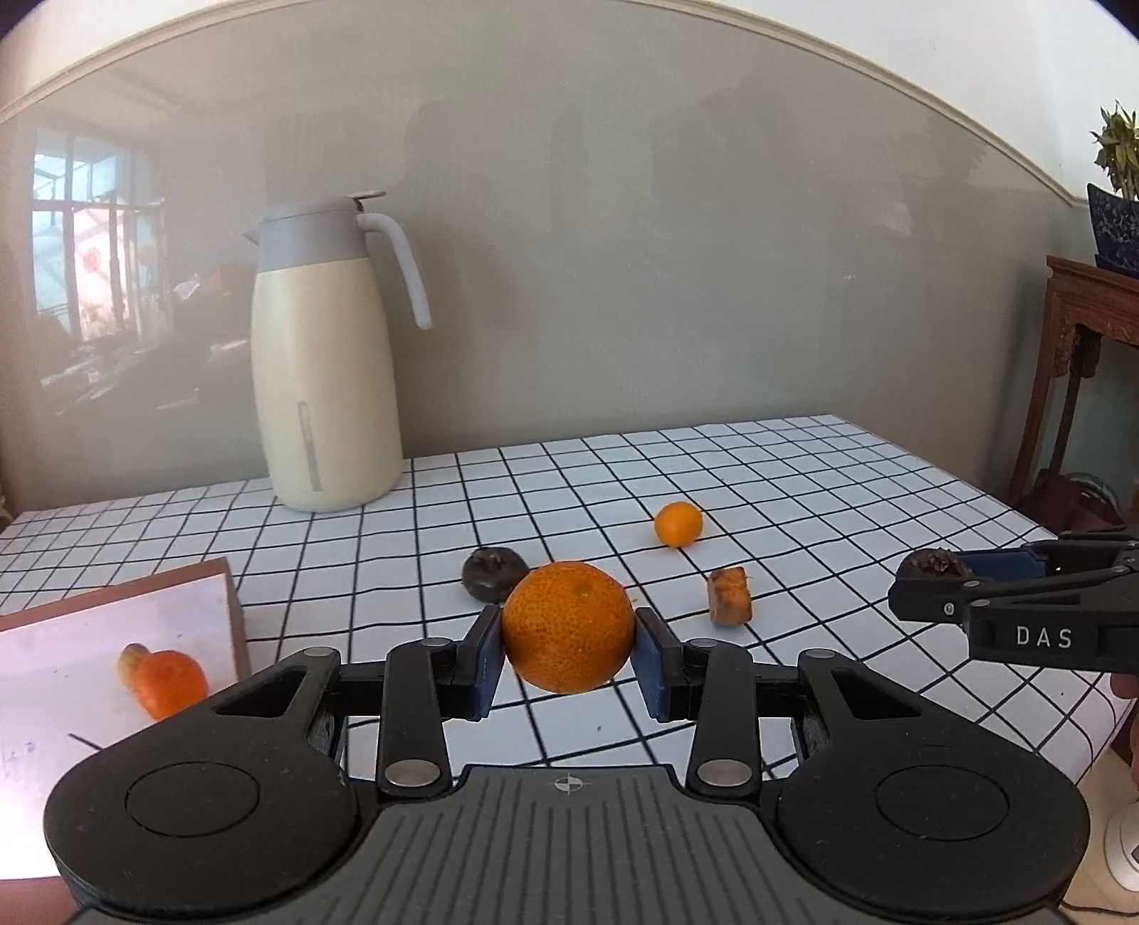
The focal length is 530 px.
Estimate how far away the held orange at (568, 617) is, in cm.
13.9
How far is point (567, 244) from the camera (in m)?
0.53
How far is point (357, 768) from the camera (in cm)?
20.9
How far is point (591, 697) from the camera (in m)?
0.26
